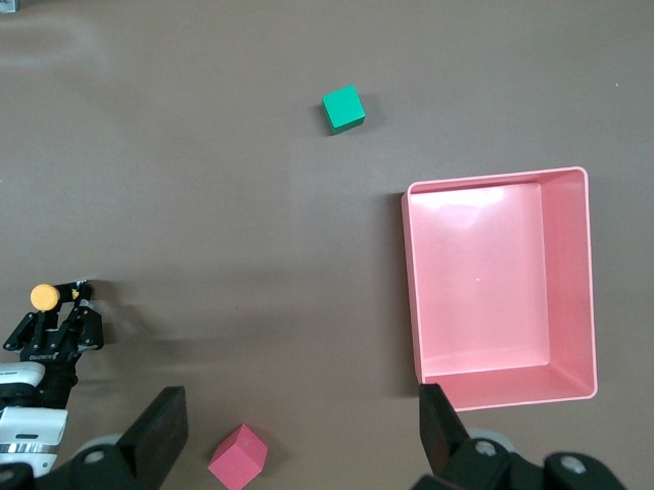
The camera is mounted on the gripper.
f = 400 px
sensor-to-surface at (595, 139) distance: 24.2 inches
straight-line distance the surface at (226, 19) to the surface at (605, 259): 27.9 inches
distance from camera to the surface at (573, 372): 23.6 inches
